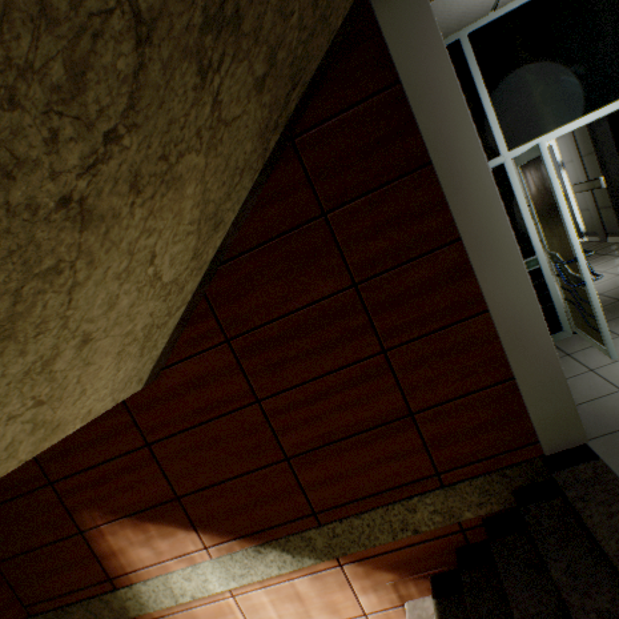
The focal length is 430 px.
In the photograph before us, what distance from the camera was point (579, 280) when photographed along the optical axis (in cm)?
369

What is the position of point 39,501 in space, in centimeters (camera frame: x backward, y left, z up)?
(-365, 230, -165)

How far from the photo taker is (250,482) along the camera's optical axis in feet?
10.7

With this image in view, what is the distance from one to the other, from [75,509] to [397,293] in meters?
3.23

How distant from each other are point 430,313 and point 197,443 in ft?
6.62

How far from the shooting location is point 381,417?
299 centimetres

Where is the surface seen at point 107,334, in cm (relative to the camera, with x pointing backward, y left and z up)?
(-206, 95, -13)

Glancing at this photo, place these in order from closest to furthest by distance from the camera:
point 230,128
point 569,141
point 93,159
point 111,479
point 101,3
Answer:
point 101,3 < point 93,159 < point 230,128 < point 111,479 < point 569,141

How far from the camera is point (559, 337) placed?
14.8ft

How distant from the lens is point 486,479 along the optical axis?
2904mm

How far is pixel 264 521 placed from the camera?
3.31 m

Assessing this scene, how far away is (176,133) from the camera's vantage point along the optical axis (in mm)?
1617

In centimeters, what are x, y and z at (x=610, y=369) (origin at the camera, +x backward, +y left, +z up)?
(-350, -258, -51)

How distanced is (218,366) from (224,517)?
1271 millimetres

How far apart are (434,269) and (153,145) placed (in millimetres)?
1848

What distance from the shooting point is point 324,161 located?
2772 millimetres

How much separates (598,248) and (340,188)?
7.03 meters

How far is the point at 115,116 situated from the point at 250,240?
1661 mm

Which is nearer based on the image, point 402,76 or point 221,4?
point 221,4

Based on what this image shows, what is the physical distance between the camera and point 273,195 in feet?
9.39

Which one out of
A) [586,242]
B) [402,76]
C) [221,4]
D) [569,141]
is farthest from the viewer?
[586,242]

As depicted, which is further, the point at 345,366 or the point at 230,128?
the point at 345,366

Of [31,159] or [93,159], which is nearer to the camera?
[31,159]
